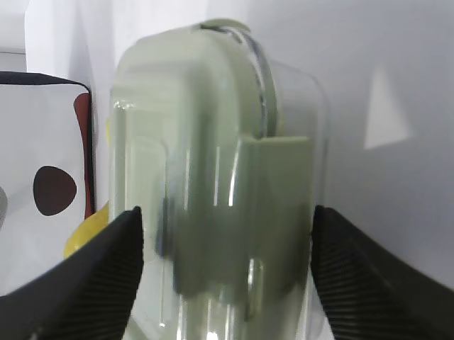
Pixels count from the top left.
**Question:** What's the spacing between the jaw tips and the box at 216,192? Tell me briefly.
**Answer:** Around 31 millimetres to the box at 216,192.

